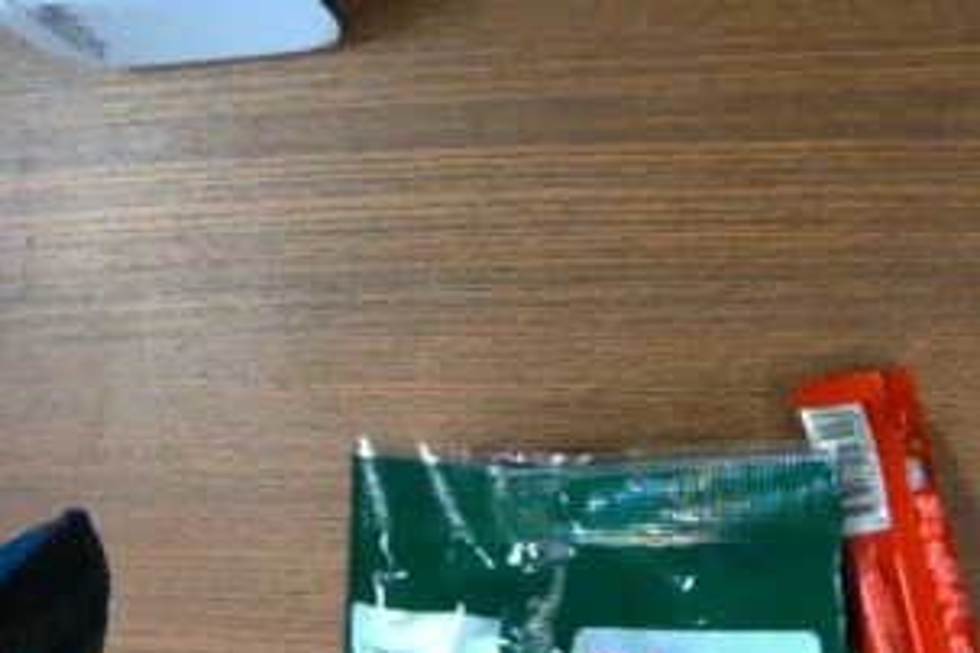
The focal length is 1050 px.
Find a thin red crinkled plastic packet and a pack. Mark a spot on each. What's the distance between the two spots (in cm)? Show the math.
Thin red crinkled plastic packet: at (861, 408), depth ~ 27.0 cm
Pack: at (596, 596), depth ~ 26.0 cm
Offset in the image plane ~ 8.1 cm
Depth offset = 27.0 - 26.0 = 1.0 cm
Straight-line distance = sqrt(offset in the image plane**2 + depth offset**2) = sqrt(8.1**2 + 1.0**2) = 8.2 cm
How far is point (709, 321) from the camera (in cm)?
28.8
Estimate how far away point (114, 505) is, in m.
0.307
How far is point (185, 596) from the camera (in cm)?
30.2
